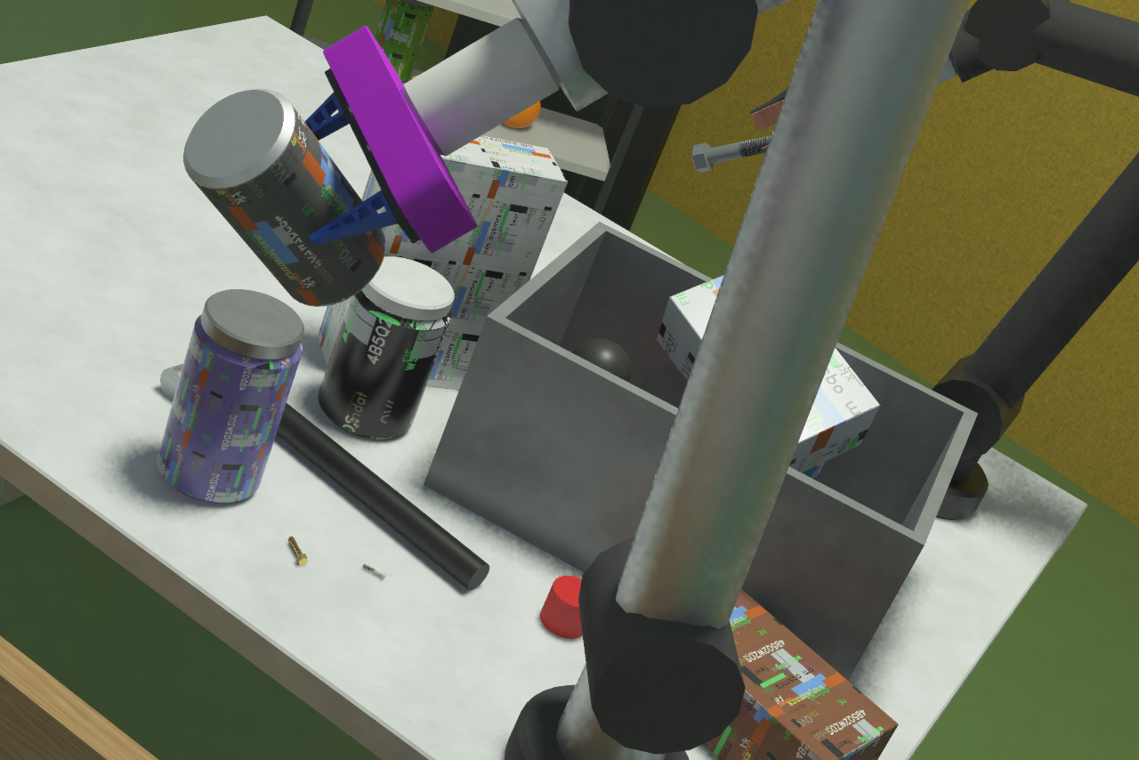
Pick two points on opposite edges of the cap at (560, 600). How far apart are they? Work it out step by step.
Real size ≈ 4.6 cm
Edge pixels: (560, 577), (561, 636)
Apparent size = √((561 - 560)² + (636 - 577)²) = 59 px
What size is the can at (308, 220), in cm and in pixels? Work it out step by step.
Real size ≈ 13.1 cm
Edge pixels: (212, 107), (364, 286)
Apparent size = √((364 - 212)² + (286 - 107)²) = 235 px
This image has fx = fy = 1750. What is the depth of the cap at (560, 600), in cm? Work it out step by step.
Depth = focal length × real size / apparent size = 1750 × 4.6 / 59 = 136.4 cm
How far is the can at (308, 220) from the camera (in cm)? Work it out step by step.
Depth = focal length × real size / apparent size = 1750 × 13.1 / 235 = 97.6 cm
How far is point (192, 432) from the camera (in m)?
1.30
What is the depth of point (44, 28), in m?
4.13
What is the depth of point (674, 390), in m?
1.62
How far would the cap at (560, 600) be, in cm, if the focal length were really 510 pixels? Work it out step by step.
Depth = focal length × real size / apparent size = 510 × 4.6 / 59 = 39.8 cm
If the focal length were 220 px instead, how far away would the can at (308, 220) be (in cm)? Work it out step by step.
Depth = focal length × real size / apparent size = 220 × 13.1 / 235 = 12.3 cm
